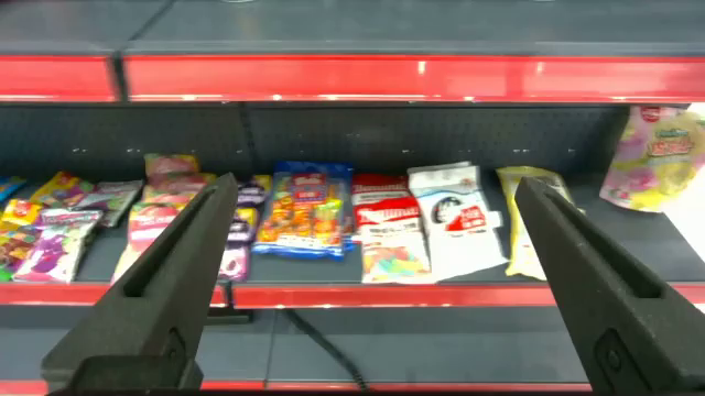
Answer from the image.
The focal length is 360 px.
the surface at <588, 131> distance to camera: 75 cm
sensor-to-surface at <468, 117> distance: 73 cm
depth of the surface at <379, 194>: 75 cm
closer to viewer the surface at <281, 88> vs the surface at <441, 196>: the surface at <281, 88>
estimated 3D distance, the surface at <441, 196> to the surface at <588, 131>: 35 cm
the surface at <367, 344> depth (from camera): 95 cm
